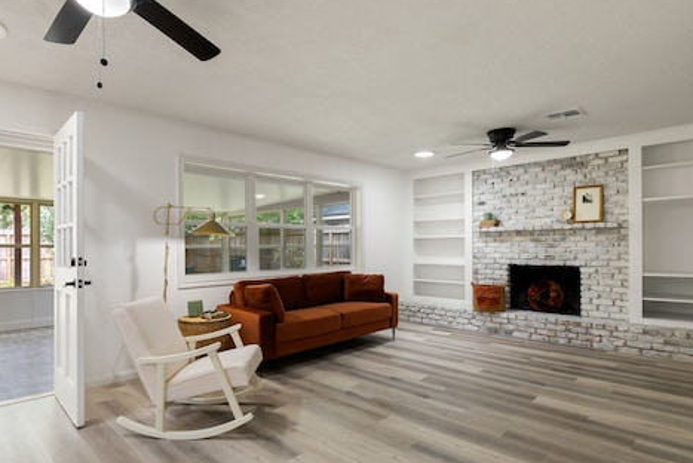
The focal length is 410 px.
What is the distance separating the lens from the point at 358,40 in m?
2.71

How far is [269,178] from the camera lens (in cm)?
523

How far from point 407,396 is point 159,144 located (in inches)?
132

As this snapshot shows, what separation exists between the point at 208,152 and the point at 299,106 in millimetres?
1269

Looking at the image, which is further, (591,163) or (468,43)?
(591,163)

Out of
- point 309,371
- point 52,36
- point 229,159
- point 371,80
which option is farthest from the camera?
point 229,159

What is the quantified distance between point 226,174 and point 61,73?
6.41ft

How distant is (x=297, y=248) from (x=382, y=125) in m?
2.04

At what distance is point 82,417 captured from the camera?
2625mm

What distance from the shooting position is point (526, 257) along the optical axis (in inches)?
229

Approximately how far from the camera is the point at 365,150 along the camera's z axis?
567 cm

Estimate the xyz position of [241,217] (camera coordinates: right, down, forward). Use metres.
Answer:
(-1.29, -0.16, 4.91)

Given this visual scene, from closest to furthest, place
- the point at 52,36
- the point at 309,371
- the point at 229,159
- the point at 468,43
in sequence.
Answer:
the point at 52,36 < the point at 468,43 < the point at 309,371 < the point at 229,159

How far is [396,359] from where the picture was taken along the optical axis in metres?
4.34

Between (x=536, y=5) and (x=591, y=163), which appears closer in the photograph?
(x=536, y=5)

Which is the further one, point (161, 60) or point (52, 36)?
point (161, 60)

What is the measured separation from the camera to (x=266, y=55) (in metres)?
2.88

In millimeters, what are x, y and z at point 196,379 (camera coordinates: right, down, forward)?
(-1009, 992, 2611)

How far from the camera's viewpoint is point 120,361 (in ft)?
11.9

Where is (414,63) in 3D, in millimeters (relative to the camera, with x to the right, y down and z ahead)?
(480, -1199, 3041)

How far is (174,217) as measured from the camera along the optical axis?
4155 mm

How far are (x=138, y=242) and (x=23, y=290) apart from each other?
14.9 feet

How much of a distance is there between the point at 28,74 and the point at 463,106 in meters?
3.61
